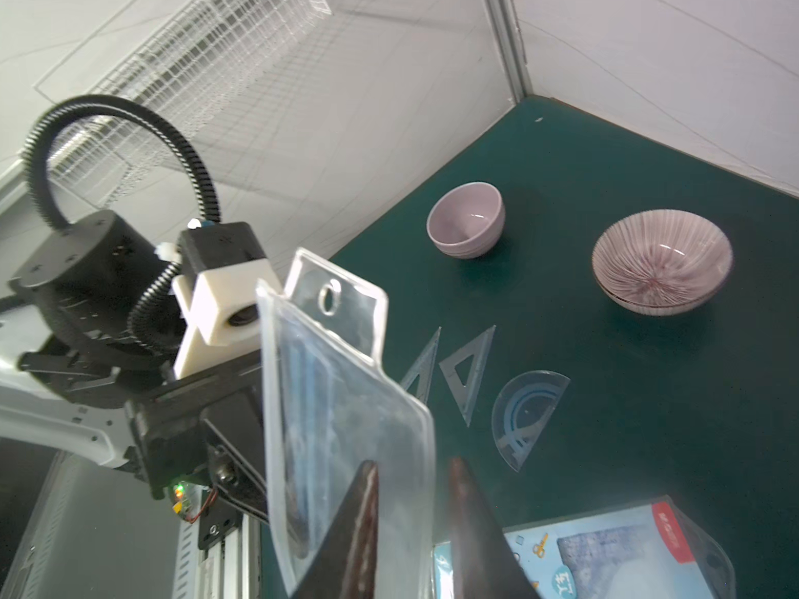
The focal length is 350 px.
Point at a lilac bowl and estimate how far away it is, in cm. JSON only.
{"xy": [465, 222], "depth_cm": 55.3}
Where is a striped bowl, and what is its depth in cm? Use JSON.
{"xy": [663, 254], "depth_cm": 37.1}
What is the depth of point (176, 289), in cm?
16.9
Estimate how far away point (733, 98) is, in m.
0.386
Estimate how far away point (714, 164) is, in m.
0.443
